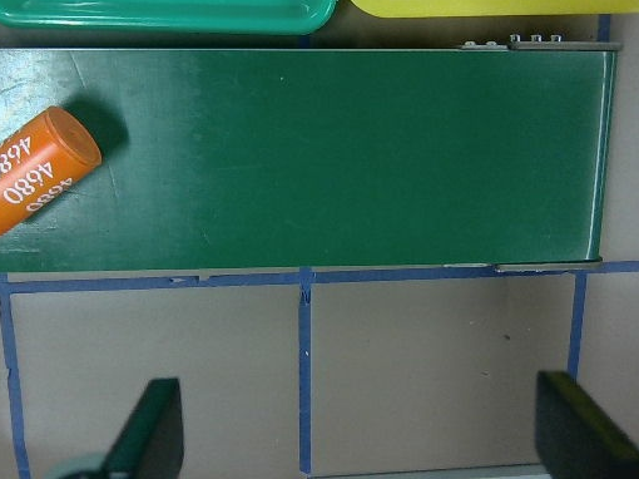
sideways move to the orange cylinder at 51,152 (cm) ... left 17
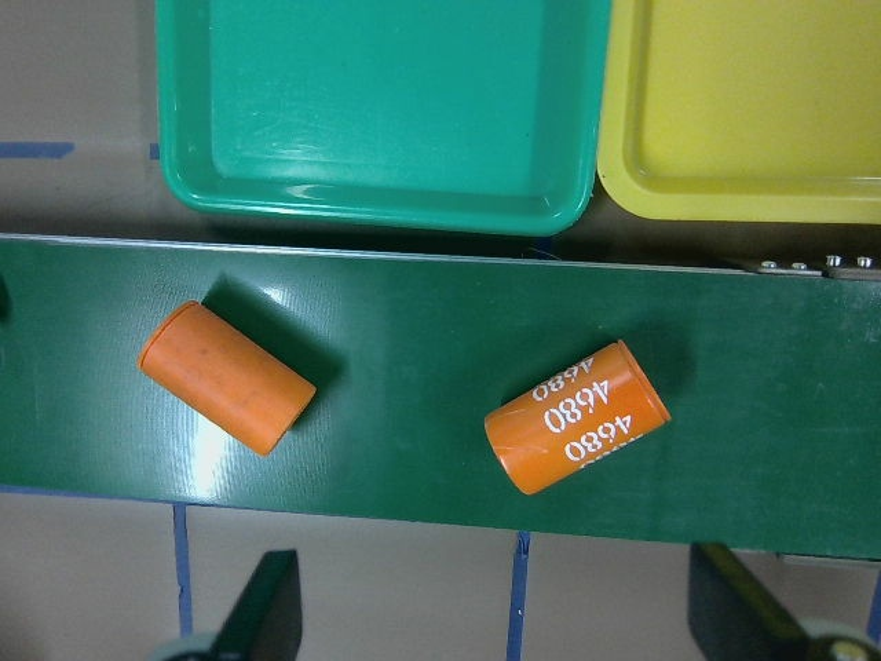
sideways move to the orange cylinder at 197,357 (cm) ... left 14
